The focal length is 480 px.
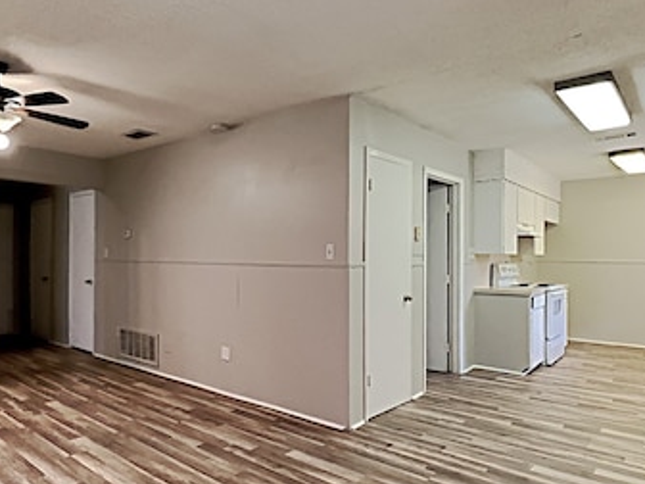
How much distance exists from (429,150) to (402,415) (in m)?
2.55

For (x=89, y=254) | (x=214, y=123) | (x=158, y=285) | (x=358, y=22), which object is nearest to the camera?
(x=358, y=22)

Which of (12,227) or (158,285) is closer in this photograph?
(158,285)

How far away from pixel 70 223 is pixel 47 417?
3875 millimetres

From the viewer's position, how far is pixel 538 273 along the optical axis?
8.21 m

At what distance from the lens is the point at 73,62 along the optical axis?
3.14 m

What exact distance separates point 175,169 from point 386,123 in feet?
7.96

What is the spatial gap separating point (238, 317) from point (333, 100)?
213cm

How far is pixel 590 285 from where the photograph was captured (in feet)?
25.3

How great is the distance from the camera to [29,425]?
3754 millimetres

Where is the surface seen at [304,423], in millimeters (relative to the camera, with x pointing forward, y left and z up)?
(3856, 150, -1471)

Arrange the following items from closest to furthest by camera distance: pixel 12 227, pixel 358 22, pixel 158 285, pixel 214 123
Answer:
pixel 358 22, pixel 214 123, pixel 158 285, pixel 12 227

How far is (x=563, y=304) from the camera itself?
672 centimetres

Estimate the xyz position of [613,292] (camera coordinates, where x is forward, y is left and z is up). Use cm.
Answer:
(749, -449, -81)

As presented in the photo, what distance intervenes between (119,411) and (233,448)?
1.35 meters

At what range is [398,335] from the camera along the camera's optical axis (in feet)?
14.2

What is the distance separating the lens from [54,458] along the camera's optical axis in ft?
10.3

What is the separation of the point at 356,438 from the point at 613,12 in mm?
3062

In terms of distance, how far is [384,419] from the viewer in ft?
12.9

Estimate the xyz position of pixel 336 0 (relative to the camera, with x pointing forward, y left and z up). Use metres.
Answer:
(2.38, -0.07, 1.16)

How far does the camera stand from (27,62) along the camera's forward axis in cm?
314

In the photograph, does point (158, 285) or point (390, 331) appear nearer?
point (390, 331)

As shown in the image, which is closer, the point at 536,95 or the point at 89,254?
the point at 536,95
